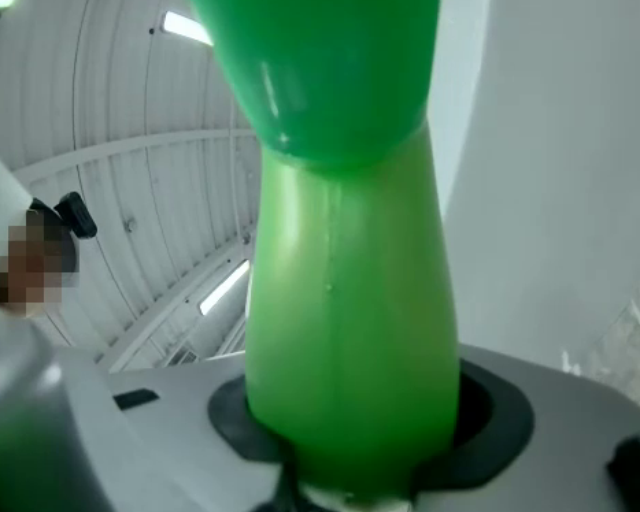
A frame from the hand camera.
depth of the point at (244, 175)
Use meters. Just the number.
3.45
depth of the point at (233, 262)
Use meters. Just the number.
3.72
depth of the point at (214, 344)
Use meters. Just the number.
3.44
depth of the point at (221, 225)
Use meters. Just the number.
3.21
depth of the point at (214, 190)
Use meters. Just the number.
2.87
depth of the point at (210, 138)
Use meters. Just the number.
2.48
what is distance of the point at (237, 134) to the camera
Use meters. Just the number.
2.75
